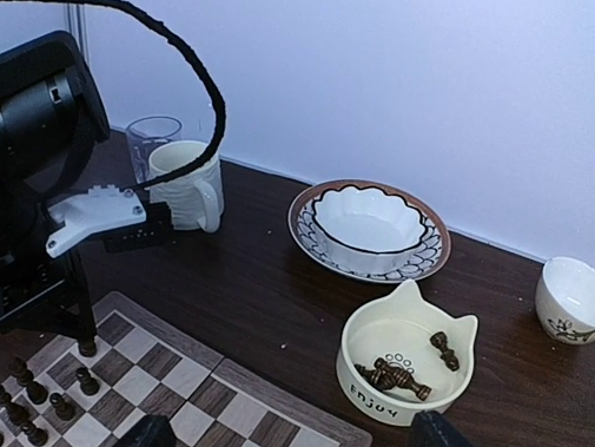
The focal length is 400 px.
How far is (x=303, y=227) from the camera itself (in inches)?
18.61

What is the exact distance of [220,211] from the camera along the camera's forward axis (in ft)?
1.752

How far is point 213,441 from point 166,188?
301 millimetres

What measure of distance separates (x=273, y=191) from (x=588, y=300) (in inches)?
18.48

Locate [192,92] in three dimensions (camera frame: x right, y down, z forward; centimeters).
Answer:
(-18.2, -22.9, 65.7)

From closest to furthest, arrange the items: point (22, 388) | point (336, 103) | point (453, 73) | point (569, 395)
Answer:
1. point (22, 388)
2. point (569, 395)
3. point (453, 73)
4. point (336, 103)

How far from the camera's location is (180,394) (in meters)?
0.296

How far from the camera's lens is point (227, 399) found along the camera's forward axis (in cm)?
29.8

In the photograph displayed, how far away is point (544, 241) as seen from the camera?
1.746ft

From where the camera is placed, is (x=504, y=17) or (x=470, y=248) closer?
(x=504, y=17)

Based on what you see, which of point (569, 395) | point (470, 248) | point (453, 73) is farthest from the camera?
point (470, 248)

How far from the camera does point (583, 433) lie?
0.980ft

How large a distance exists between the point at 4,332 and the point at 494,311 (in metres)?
0.485

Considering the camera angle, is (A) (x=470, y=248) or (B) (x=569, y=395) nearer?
(B) (x=569, y=395)

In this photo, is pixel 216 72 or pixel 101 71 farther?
pixel 101 71

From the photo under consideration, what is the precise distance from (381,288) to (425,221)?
0.127 m

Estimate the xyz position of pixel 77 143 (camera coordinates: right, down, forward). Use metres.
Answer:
(-0.116, -0.043, 0.186)

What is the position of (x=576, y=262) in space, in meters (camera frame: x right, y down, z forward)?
(0.355, 0.049, 0.421)

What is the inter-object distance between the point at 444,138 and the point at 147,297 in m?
0.436

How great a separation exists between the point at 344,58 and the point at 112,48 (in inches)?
18.43

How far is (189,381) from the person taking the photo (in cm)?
30.7

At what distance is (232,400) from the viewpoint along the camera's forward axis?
298 mm

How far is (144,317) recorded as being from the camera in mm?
355
